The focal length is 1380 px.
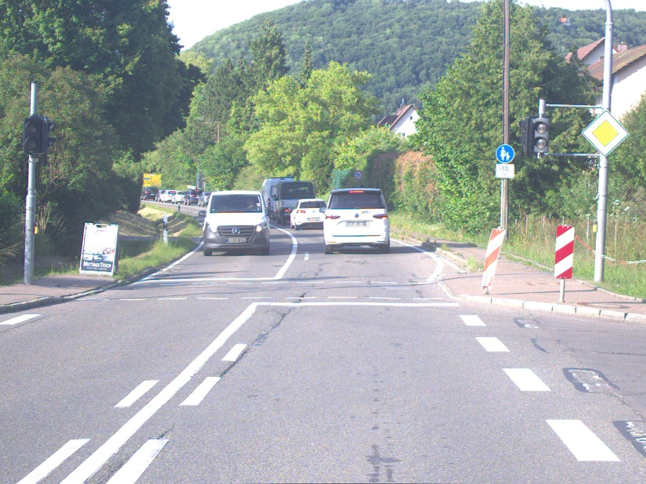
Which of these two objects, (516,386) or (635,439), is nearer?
(635,439)

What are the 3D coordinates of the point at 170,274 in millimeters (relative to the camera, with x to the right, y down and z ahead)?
(-3265, 681, 29665)

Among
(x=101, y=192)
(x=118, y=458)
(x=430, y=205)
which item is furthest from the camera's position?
(x=430, y=205)

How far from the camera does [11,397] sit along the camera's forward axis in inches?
441

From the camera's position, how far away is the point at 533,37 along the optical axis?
46.2 meters

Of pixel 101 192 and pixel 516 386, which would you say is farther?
pixel 101 192

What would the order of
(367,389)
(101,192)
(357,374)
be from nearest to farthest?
(367,389), (357,374), (101,192)

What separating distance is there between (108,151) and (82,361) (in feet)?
89.3

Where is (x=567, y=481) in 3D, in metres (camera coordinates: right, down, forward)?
(1.34, 1.31, 7.61)

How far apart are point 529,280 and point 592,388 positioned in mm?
13728

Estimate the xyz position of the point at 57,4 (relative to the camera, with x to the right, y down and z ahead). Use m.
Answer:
(-12.41, -11.04, 64.88)

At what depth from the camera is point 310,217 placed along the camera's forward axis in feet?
215

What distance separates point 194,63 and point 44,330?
58.5 meters

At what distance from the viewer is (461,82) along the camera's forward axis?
4682cm

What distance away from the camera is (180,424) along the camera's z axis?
31.5 feet

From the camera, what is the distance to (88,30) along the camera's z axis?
2474 inches

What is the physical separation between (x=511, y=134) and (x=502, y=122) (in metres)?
0.99

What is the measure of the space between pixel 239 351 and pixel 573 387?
418 centimetres

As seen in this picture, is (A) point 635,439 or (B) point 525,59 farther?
(B) point 525,59

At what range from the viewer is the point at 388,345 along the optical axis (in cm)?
1489

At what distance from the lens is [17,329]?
17.3m

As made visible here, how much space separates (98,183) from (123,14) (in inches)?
1097

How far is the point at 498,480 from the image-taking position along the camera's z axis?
7.61 meters
